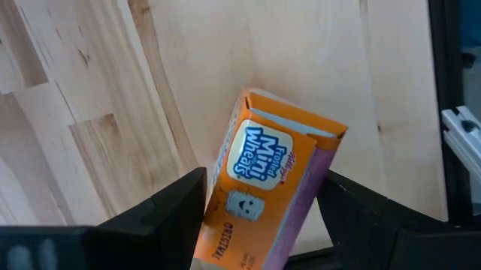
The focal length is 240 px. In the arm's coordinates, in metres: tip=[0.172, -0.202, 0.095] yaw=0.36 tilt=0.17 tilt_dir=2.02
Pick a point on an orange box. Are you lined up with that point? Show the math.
Orange box: pixel (282, 141)
Spot straight below the gripper: (264, 179)
Offset right in the image: about 0.005 m
Offset up in the image: about 0.021 m
Image right, in the arm's axes = (cos(yaw), sin(yaw)) = (cos(0.36), sin(0.36)) = (0.936, 0.352)
Image up, in the arm's axes = (-sin(yaw), cos(yaw)) = (-0.352, 0.936)
Move = offset right * image right + offset up * image up = 0.005 * (0.936, 0.352) + 0.021 * (-0.352, 0.936) = (-0.003, 0.021) m
New position = tip + move = (0.172, -0.202) + (-0.003, 0.021) = (0.169, -0.181) m
Length of the move = sqrt((-0.003)^2 + 0.021^2) = 0.021 m
Lined up (within 0.02 m)? 0.021 >= 0.02, so no
